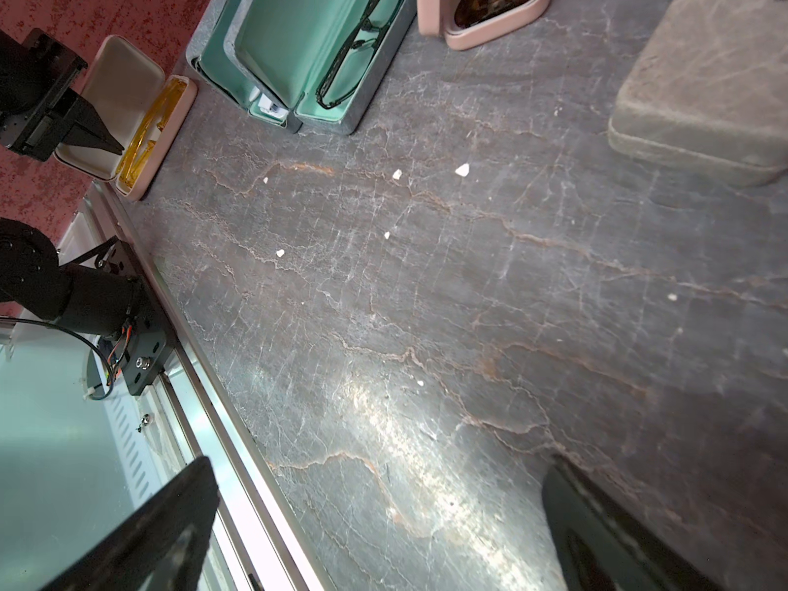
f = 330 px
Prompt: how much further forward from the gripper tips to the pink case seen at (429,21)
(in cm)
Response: 20.5cm.

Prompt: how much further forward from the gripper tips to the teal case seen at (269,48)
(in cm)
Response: 24.9cm.

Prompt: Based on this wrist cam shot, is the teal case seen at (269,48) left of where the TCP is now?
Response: Yep.

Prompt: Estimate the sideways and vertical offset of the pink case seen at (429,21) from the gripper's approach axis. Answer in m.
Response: 0.033m right and 0.138m up.

